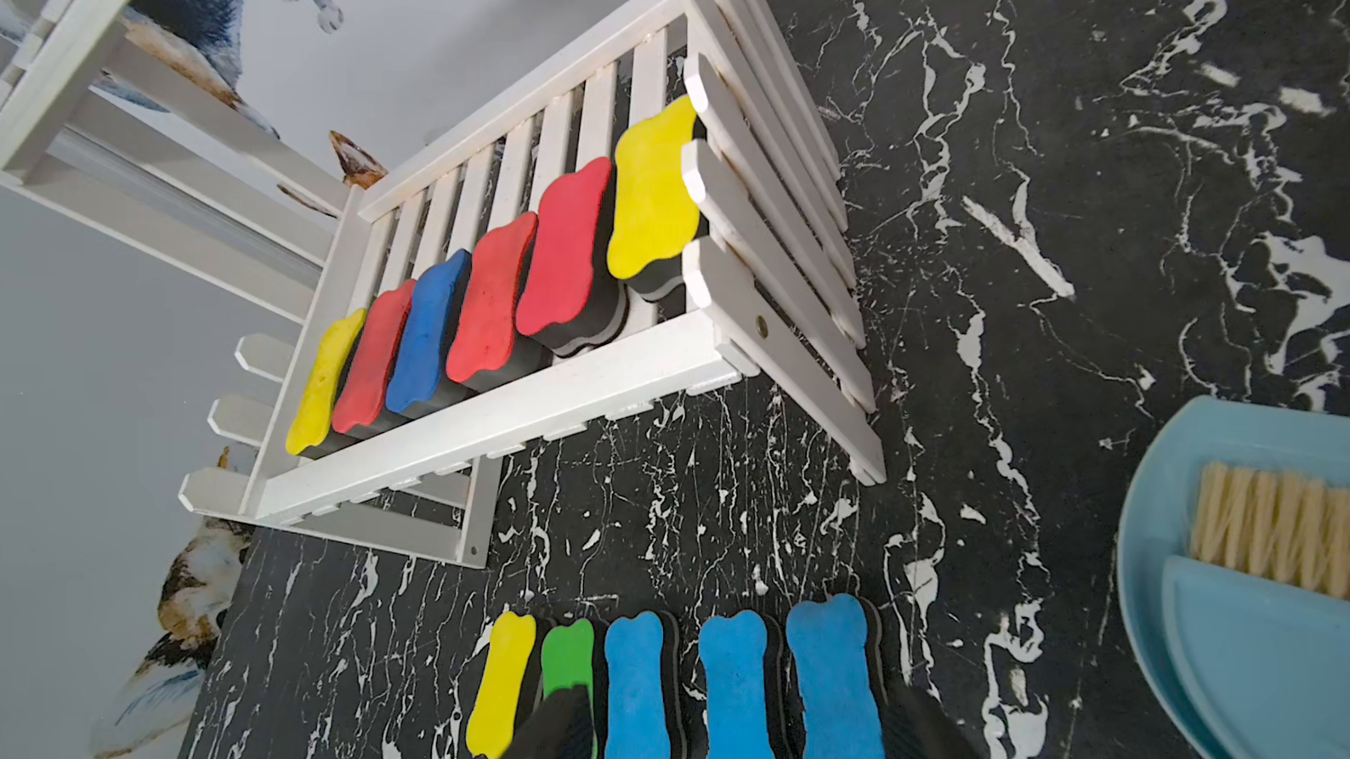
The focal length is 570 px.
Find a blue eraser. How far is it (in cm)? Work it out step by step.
Position in the image: (828, 628)
Endpoints: (803, 703), (873, 696)
Size in the image = √((873 − 803)² + (703 − 696)²) = 70 px
Actual size ≈ 3.0 cm
Depth = focal length × actual size ÷ size in the image = 570 × 3.0 ÷ 70 = 24.4 cm
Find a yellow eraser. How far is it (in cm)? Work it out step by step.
Position in the image: (313, 422)
Endpoints: (301, 453), (349, 315)
Size in the image = √((349 − 301)² + (453 − 315)²) = 146 px
Actual size ≈ 6.8 cm
Depth = focal length × actual size ÷ size in the image = 570 × 6.8 ÷ 146 = 26.5 cm
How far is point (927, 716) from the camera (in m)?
0.09
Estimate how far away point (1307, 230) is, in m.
0.23
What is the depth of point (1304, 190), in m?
0.23
